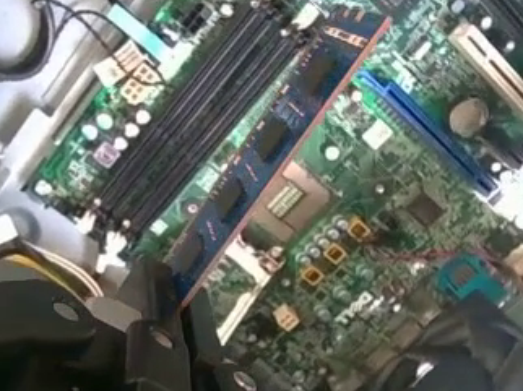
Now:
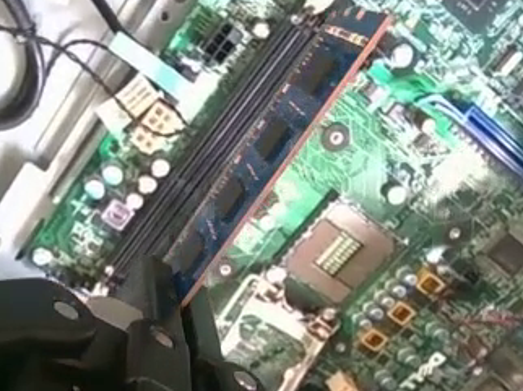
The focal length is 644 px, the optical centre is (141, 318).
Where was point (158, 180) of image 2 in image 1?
[140, 127]
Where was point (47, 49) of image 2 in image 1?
[60, 12]
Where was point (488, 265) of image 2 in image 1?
[406, 218]
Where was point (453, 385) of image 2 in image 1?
[379, 322]
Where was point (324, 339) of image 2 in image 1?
[271, 273]
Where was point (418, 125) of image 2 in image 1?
[349, 95]
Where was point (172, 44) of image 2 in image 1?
[157, 17]
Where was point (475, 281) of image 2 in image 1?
[394, 229]
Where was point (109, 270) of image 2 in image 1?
[97, 201]
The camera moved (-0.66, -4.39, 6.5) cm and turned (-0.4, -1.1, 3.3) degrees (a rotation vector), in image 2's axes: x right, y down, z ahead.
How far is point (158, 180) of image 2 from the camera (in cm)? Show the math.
Same point in image 1: (140, 127)
Lens distortion: small
Corrected for the turn = (140, 127) rotated by (0.4, 1.1, -3.3) degrees = (141, 122)
Shift in y = 122 - 180 = -58 px
Pixels from centre = 122 - 318 = -196 px
Depth = (focal length · move down - pixels from centre · move ahead) / shift = (644 · (-4.39) - (-196) · 6.5) / (-58) = (-2827.16 - (-1274)) / (-58) = -1553.16 / (-58) = 26.8 cm
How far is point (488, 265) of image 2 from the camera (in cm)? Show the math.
Same point in image 1: (406, 218)
Lens distortion: small
Corrected for the turn = (406, 218) rotated by (0.4, 1.1, -3.3) degrees = (414, 197)
Shift in x = 414 - 488 = -74 px
Pixels from centre = 414 - 141 = 273 px
Depth = (focal length · move right - pixels from centre · move ahead) / shift = (644 · (-0.66) - 273 · 6.5) / (-74) = (-425.04 - 1774.5) / (-74) = -2199.54 / (-74) = 29.7 cm
